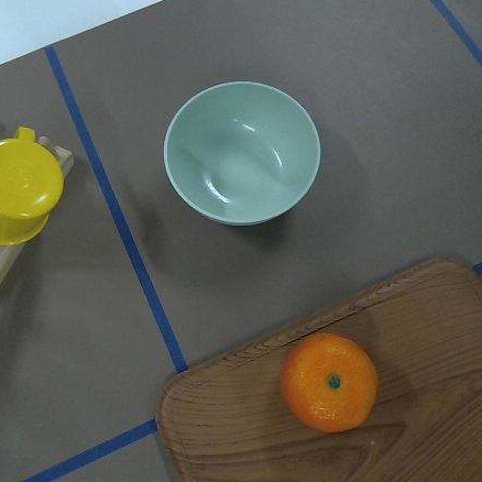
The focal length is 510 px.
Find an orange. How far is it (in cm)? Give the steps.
Location: (329, 374)
Opposite edges: (282, 367), (375, 398)
Apparent size = sqrt((375 - 282)^2 + (398 - 367)^2) = 98 px
True size: about 6.9 cm
Distance from the camera = focal length * true size / apparent size = 510 * 6.9 / 98 = 35.9 cm
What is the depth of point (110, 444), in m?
0.425
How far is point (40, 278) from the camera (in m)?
0.475
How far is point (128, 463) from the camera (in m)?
0.419
